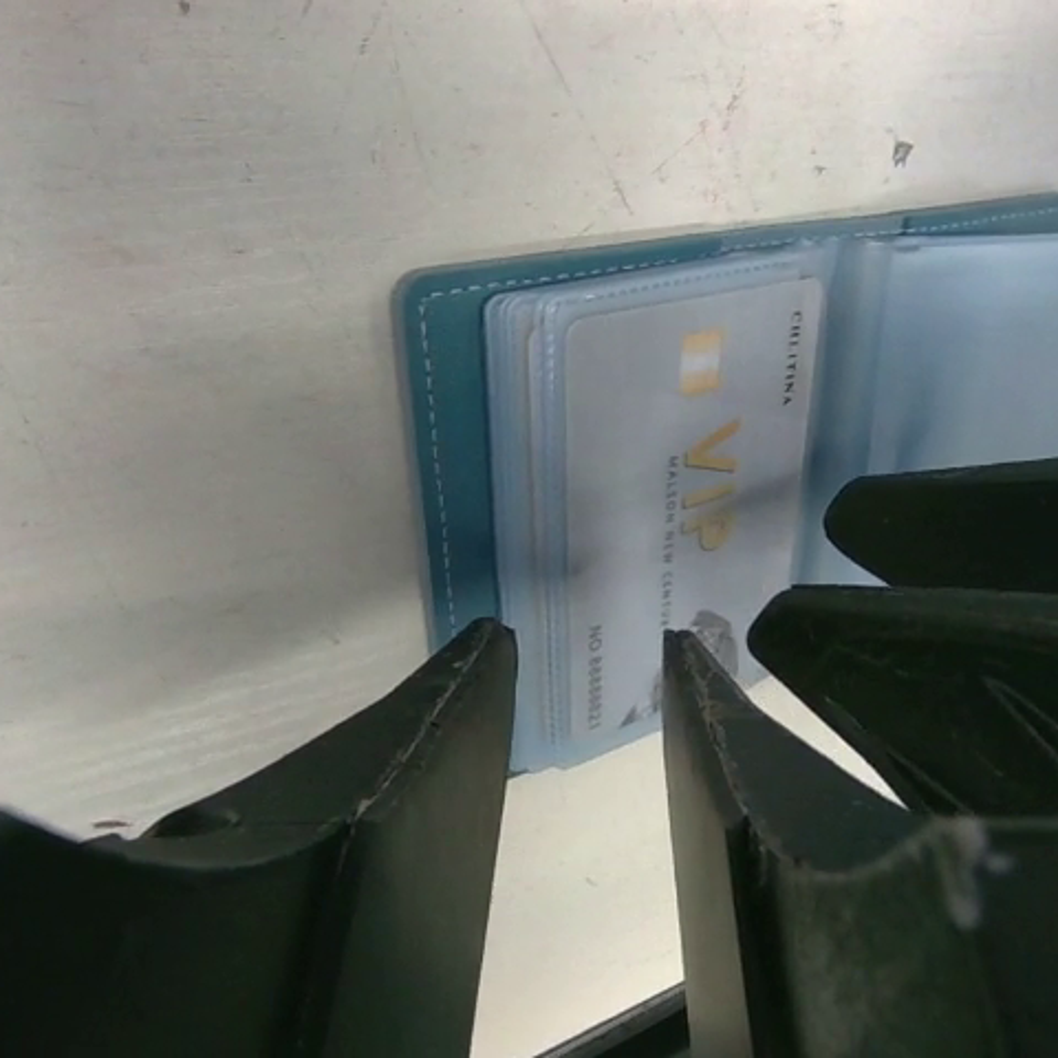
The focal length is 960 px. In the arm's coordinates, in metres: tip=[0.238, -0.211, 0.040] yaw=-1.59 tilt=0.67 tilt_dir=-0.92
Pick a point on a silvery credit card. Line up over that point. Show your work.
Silvery credit card: pixel (688, 373)
Where the gripper would land: (518, 583)
Error right in the image ≈ 0.033 m
Error up in the image ≈ 0.034 m
Image right, in the arm's axes = (cos(yaw), sin(yaw)) = (cos(-1.59), sin(-1.59)) = (-0.019, -1.000)
Image up, in the arm's axes = (-sin(yaw), cos(yaw)) = (1.000, -0.019)
Move = error right × image right + error up × image up = 0.033 × (-0.019, -1.000) + 0.034 × (1.000, -0.019) = (0.033, -0.034) m
Goal = tip + move = (0.238, -0.211) + (0.033, -0.034) = (0.271, -0.245) m
Distance to move = √(0.033² + (-0.034)²) = 0.047 m
Lined up before the move (within 0.02 m)? 0.047 ≥ 0.02, so no
